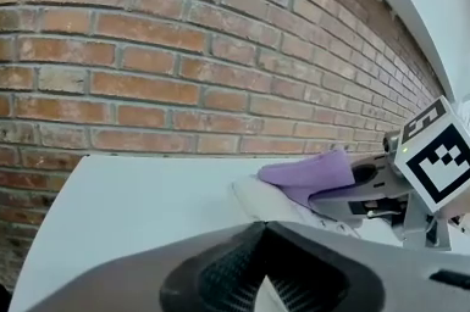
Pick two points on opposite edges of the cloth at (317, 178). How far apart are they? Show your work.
Actual span ≈ 9.6 cm
Edges: (279, 188), (352, 170)
Apparent span = sqrt((352 - 279)^2 + (188 - 170)^2) = 75 px
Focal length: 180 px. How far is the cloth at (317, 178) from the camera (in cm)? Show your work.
Distance from the camera = focal length * actual span / apparent span = 180 * 9.6 / 75 = 23.0 cm
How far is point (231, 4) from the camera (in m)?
0.370
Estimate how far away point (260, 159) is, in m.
0.544
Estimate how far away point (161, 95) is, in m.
0.367
